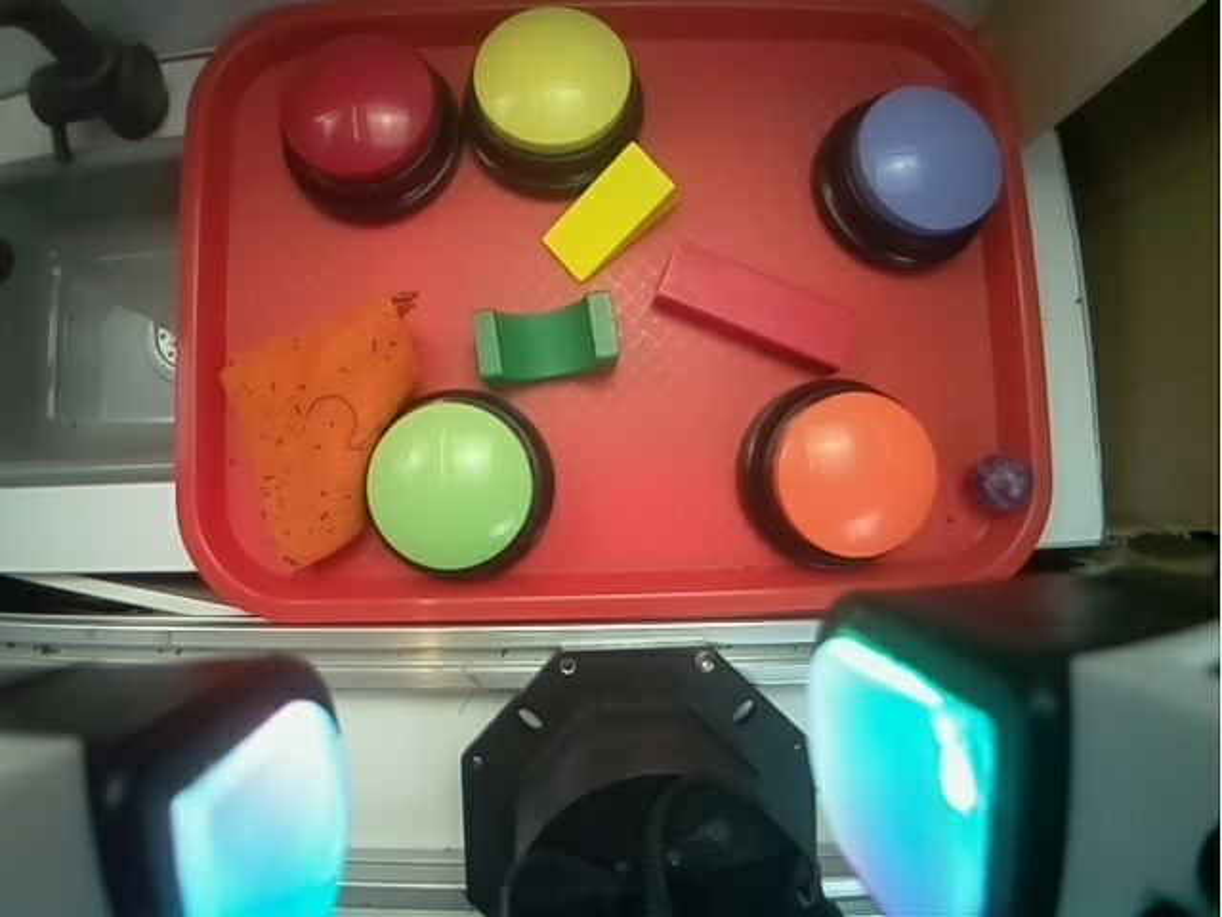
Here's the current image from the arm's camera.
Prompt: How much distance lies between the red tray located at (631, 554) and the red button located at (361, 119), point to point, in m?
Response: 0.230 metres.

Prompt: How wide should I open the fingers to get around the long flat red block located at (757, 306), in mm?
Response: 31 millimetres.

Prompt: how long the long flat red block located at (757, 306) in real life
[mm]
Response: 89 millimetres.

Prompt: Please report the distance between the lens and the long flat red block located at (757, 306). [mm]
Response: 283 millimetres.

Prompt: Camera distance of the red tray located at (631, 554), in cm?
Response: 29.7 centimetres.

